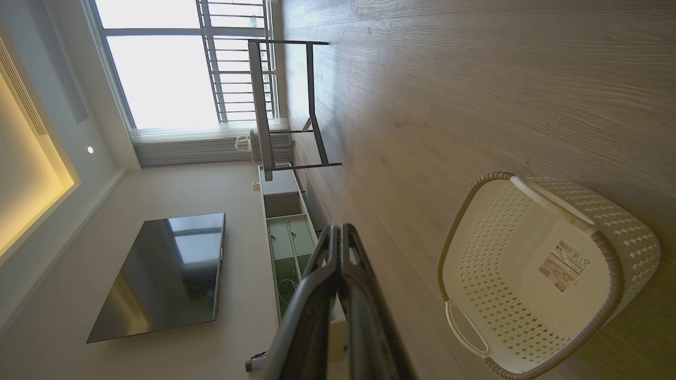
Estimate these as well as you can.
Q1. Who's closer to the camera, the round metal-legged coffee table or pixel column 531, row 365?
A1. I can't see the round metal-legged coffee table here.

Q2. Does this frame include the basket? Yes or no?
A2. yes

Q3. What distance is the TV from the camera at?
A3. 1.86 m.

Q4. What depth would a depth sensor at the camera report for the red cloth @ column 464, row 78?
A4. There isn't a red cloth in this view.

